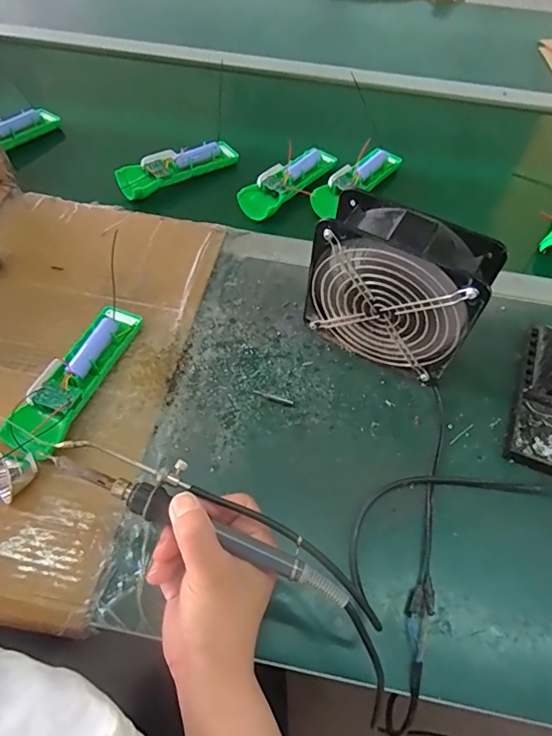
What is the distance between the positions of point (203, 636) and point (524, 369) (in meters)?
0.386

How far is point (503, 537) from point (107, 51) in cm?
92.7

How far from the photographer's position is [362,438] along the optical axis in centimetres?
45.3

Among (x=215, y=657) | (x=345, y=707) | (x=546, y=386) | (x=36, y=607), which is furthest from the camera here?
(x=345, y=707)

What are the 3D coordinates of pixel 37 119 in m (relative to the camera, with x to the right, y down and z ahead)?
(-0.325, -0.340, 0.659)

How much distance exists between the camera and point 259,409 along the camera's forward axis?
1.528 feet

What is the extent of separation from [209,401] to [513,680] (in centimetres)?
32.9

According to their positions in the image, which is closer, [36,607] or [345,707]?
[36,607]

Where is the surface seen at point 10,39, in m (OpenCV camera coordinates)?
(-0.427, -0.527, 0.775)

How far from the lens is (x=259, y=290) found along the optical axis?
547mm

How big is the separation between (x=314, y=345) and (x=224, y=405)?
0.117 m

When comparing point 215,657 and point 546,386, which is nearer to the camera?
point 215,657

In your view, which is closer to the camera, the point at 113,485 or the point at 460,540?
the point at 113,485

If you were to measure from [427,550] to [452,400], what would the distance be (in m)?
0.149

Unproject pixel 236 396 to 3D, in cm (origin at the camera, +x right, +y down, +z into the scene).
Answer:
(-3.8, 2.8, 47.1)

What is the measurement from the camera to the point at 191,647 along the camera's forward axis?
0.892ft

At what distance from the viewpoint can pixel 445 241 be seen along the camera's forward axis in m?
0.388

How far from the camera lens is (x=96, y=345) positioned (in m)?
0.454

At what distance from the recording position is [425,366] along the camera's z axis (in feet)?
1.513

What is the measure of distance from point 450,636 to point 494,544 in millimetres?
84

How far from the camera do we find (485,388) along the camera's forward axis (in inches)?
19.06

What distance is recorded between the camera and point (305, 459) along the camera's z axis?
0.441 m

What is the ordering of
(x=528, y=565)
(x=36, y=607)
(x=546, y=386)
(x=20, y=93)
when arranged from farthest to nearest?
(x=20, y=93) > (x=546, y=386) > (x=528, y=565) > (x=36, y=607)
